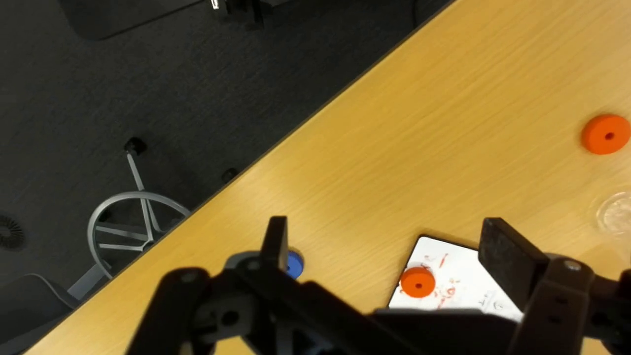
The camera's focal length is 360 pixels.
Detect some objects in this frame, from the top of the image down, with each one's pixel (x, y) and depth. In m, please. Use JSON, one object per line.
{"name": "orange round disc", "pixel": [607, 134], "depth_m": 0.330}
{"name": "metal swivel stool", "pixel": [139, 239], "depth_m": 1.549}
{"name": "orange round disc", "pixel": [418, 282], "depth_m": 0.405}
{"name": "small whiteboard", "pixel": [462, 282], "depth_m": 0.412}
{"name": "black chair", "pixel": [31, 305], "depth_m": 0.885}

